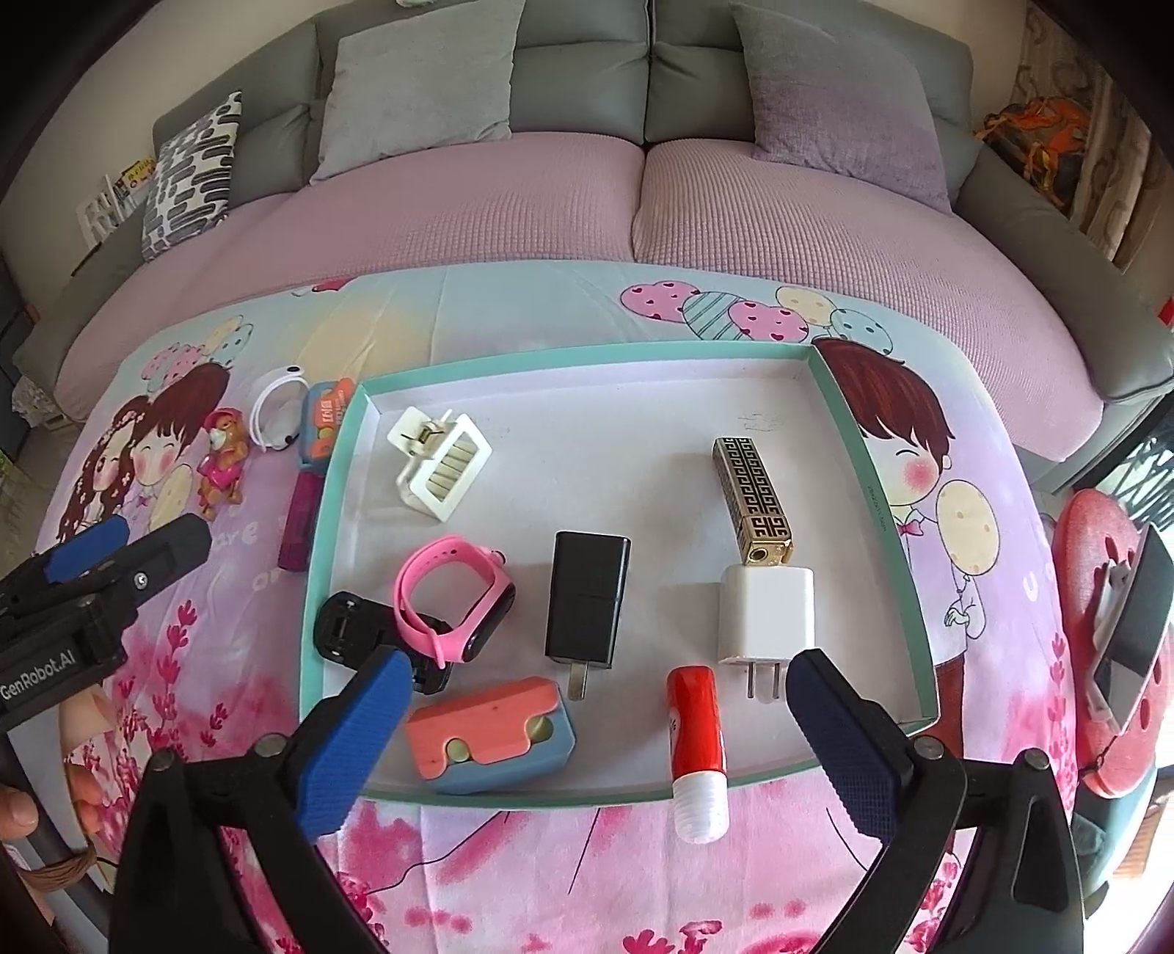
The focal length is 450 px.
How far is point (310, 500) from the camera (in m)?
0.243
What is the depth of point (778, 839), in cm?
15.5
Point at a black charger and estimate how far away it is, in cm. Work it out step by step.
Pixel: (587, 596)
Edge pixels: (548, 612), (618, 620)
Span in the image = √((618 - 548)² + (620 - 612)²) = 70 px
Real span ≈ 2.7 cm
Depth = focal length × real span / span in the image = 450 × 2.7 / 70 = 17.4 cm
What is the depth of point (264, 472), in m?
0.258
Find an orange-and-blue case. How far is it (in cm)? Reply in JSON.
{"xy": [488, 734], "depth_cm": 16.7}
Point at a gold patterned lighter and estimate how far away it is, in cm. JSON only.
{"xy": [757, 501], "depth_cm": 19.4}
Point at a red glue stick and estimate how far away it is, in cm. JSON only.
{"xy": [697, 740], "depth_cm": 14.7}
